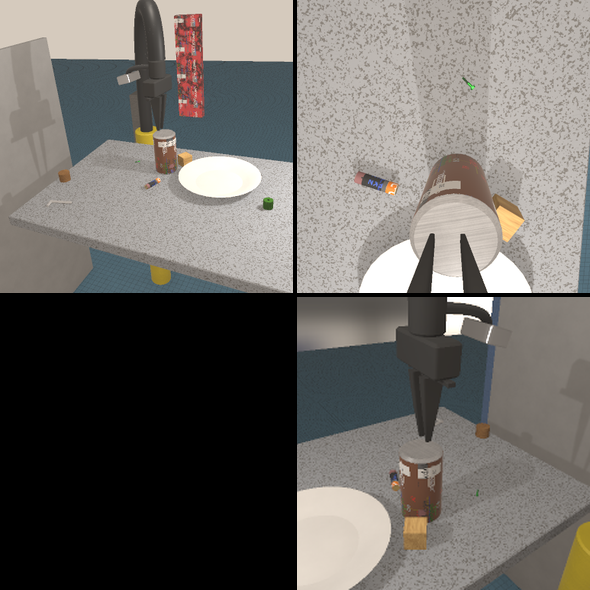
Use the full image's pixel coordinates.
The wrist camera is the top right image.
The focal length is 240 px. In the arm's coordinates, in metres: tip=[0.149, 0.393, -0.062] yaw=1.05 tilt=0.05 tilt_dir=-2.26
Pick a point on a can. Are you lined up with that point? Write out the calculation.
Can: at (456, 213)
Spot straight below the gripper: (448, 228)
Offset right in the image: about 0.005 m
Offset up in the image: about 0.011 m
Image right, in the arm's axes = (cos(yaw), sin(yaw)) = (cos(1.05), sin(1.05)) = (0.498, 0.867)
Image up, in the arm's axes = (-sin(yaw), cos(yaw)) = (-0.867, 0.498)
Move = offset right * image right + offset up * image up = 0.005 * (0.498, 0.867) + 0.011 * (-0.867, 0.498) = (-0.007, 0.010) m
New position = tip + move = (0.149, 0.393) + (-0.007, 0.010) = (0.142, 0.403) m
Length of the move = sqrt((-0.007)^2 + 0.010^2) = 0.012 m
Lined up (within 0.02 m)? 0.012 < 0.02, so yes
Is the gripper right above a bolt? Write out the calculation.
Bolt: at (469, 84)
Spot straight below the gripper: (448, 228)
Offset right in the image: about 0.017 m
Offset up in the image: about 0.100 m
Image right, in the arm's axes = (cos(yaw), sin(yaw)) = (cos(1.05), sin(1.05)) = (0.498, 0.867)
Image up, in the arm's axes = (-sin(yaw), cos(yaw)) = (-0.867, 0.498)
Move = offset right * image right + offset up * image up = 0.017 * (0.498, 0.867) + 0.100 * (-0.867, 0.498) = (-0.078, 0.065) m
New position = tip + move = (0.149, 0.393) + (-0.078, 0.065) = (0.071, 0.458) m
Length of the move = sqrt((-0.078)^2 + 0.065^2) = 0.102 m
Lined up (within 0.02 m)? 0.102 >= 0.02, so no
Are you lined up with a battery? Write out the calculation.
Battery: at (376, 182)
Spot straight below the gripper: (448, 228)
Offset right in the image: about -0.089 m
Offset up in the image: about -0.011 m (as if seen from straight overhead; perspective puts the point's pixel above the landing spot)
Image right, in the arm's axes = (cos(yaw), sin(yaw)) = (cos(1.05), sin(1.05)) = (0.498, 0.867)
Image up, in the arm's axes = (-sin(yaw), cos(yaw)) = (-0.867, 0.498)
Move = offset right * image right + offset up * image up = -0.089 * (0.498, 0.867) + (-0.011) * (-0.867, 0.498) = (-0.035, -0.083) m
New position = tip + move = (0.149, 0.393) + (-0.035, -0.083) = (0.114, 0.310) m
Length of the move = sqrt((-0.035)^2 + (-0.083)^2) = 0.090 m
Lined up (within 0.02 m)? 0.090 >= 0.02, so no
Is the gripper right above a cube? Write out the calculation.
Cube: at (507, 216)
Spot straight below the gripper: (448, 228)
Offset right in the image: about 0.060 m
Offset up in the image: about -0.039 m (as if seen from straight overhead; perspective puts the point's pixel above the landing spot)
Image right, in the arm's axes = (cos(yaw), sin(yaw)) = (cos(1.05), sin(1.05)) = (0.498, 0.867)
Image up, in the arm's axes = (-sin(yaw), cos(yaw)) = (-0.867, 0.498)
Move = offset right * image right + offset up * image up = 0.060 * (0.498, 0.867) + (-0.039) * (-0.867, 0.498) = (0.064, 0.033) m
New position = tip + move = (0.149, 0.393) + (0.064, 0.033) = (0.213, 0.426) m
Length of the move = sqrt(0.064^2 + 0.033^2) = 0.072 m
Lined up (within 0.02 m)? 0.072 >= 0.02, so no
